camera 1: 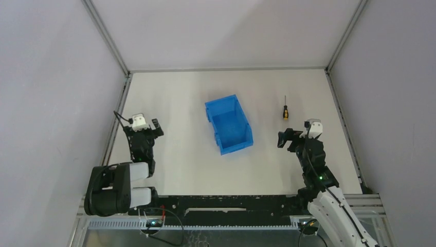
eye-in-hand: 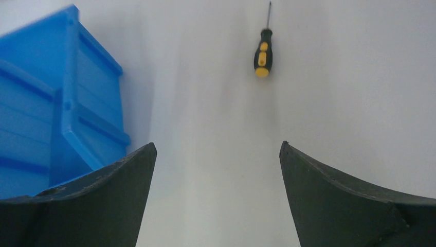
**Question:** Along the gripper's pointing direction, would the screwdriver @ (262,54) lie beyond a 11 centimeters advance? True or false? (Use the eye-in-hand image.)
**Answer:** True.

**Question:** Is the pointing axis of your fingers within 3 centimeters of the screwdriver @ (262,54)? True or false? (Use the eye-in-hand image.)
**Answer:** False.

